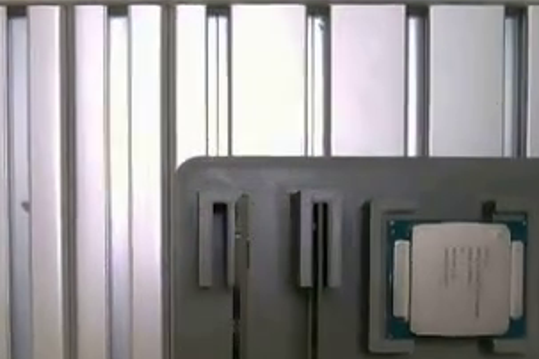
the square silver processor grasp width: 4.9 centimetres
